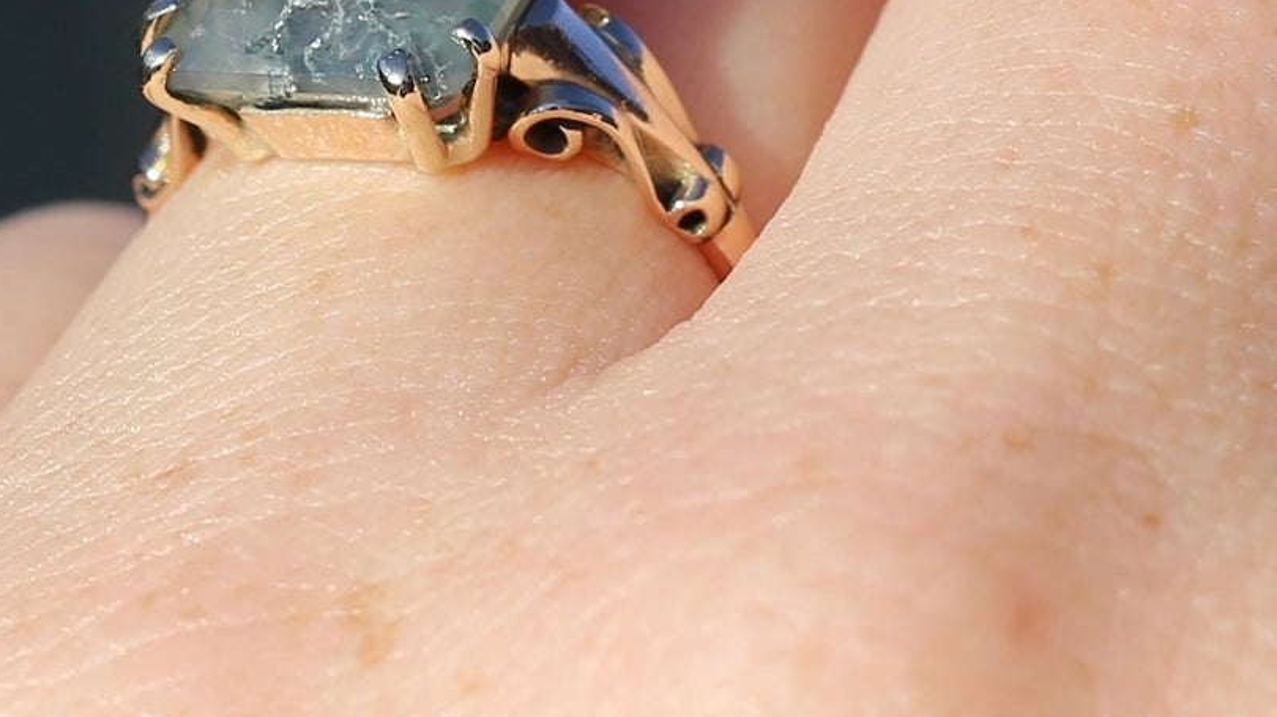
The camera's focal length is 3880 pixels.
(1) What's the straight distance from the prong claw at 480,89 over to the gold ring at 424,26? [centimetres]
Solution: From the prong claw at 480,89 to the gold ring at 424,26 it is 0.3 centimeters.
